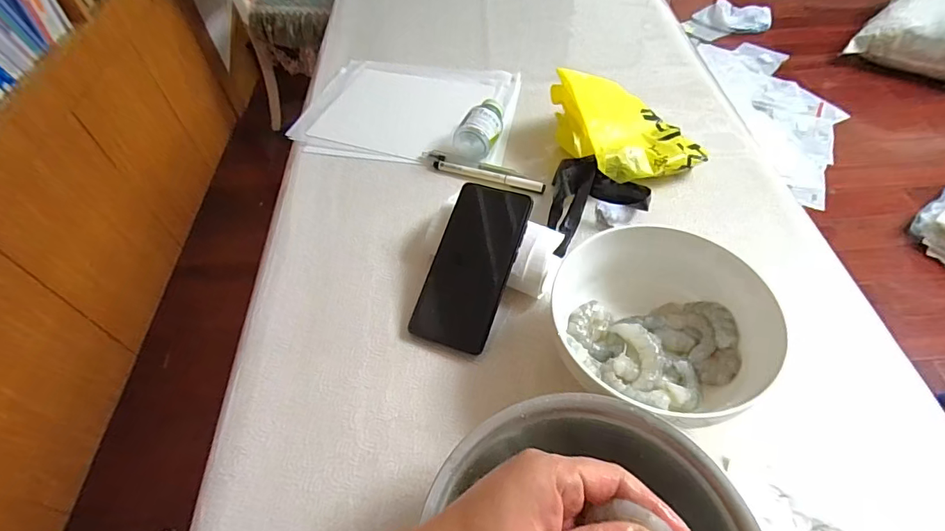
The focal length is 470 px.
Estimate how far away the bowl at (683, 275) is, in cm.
40.4
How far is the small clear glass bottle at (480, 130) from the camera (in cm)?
59.8
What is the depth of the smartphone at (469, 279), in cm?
45.6
